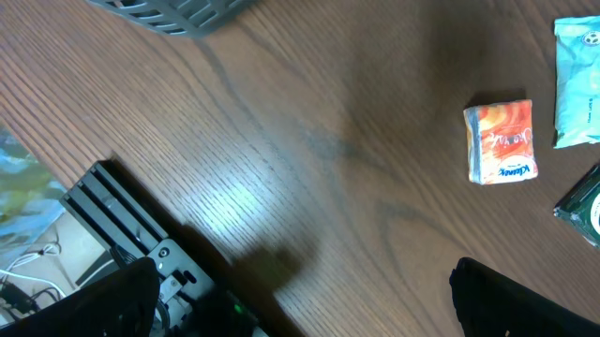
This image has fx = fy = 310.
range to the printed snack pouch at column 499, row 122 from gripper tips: 25.8 centimetres.
